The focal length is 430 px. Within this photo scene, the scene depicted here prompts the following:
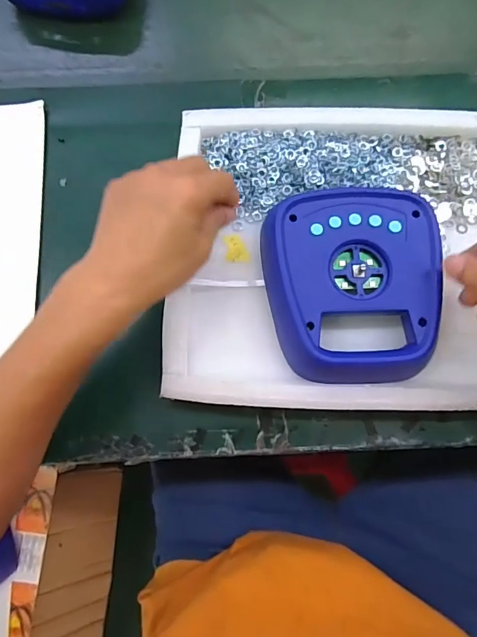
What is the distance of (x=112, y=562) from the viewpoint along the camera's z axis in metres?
0.889

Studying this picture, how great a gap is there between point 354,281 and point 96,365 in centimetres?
25.7

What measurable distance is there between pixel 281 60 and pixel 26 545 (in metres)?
0.841

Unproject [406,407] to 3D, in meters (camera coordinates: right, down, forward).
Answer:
(0.147, 0.076, 0.390)

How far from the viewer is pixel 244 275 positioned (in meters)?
0.414

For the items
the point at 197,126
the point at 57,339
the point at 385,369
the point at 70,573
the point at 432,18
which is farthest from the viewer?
the point at 70,573

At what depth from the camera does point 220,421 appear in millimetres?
415

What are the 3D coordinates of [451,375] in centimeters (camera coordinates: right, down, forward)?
(18.8, 4.9, 39.0)

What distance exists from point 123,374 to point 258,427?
137mm

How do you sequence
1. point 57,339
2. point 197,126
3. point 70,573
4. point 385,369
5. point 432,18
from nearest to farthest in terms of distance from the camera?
1. point 57,339
2. point 385,369
3. point 197,126
4. point 432,18
5. point 70,573

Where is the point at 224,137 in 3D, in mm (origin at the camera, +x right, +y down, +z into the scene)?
(-14, -188, 435)

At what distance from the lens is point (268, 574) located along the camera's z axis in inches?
16.81

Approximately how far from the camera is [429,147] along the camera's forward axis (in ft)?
1.438

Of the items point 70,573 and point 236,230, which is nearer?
point 236,230

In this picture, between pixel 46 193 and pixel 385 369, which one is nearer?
pixel 385 369

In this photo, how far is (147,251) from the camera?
0.990 feet

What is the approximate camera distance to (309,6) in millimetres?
505

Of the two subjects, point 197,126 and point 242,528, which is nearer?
point 197,126

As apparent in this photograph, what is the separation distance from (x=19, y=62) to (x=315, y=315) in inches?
18.14

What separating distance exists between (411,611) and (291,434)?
0.214 meters

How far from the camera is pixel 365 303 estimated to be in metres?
0.382

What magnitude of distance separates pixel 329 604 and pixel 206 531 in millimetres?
163

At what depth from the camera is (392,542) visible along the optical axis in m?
0.543
